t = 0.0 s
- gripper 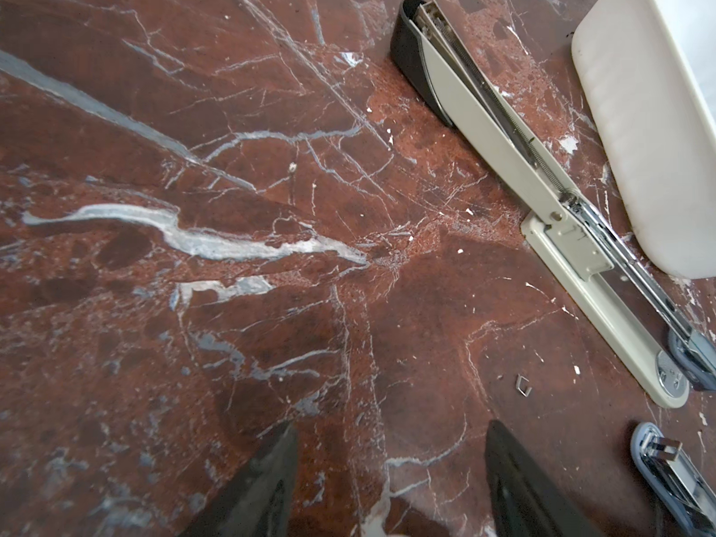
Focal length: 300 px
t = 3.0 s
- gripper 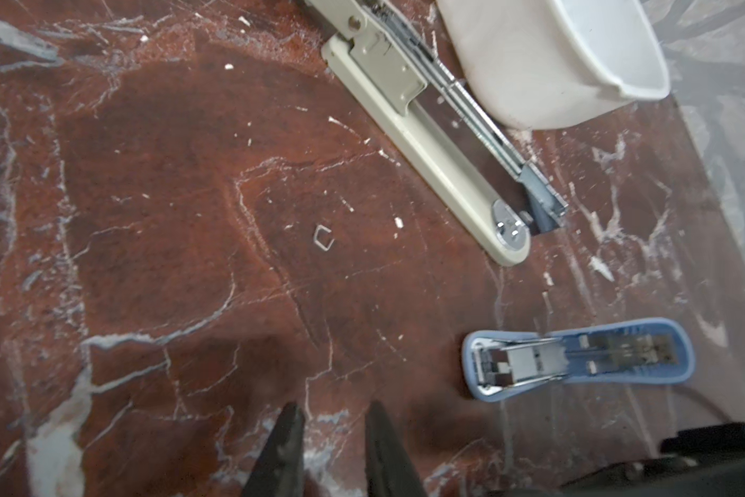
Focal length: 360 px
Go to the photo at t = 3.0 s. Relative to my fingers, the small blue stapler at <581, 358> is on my right.
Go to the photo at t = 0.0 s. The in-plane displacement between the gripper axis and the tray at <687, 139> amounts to 0.19 m right and 0.07 m up.
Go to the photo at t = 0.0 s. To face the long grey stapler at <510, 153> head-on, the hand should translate 0.07 m right and 0.06 m up.
